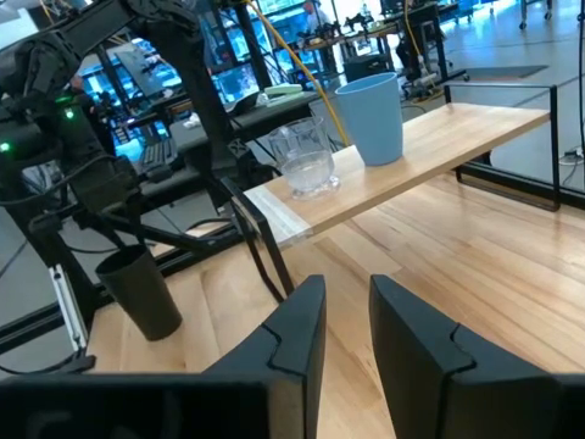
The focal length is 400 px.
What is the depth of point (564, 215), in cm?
55.5
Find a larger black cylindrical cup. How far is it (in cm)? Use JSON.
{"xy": [129, 274], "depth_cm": 54.2}
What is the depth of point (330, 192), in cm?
49.5
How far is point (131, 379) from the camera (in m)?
0.034
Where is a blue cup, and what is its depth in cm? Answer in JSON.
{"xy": [368, 98], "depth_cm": 47.5}
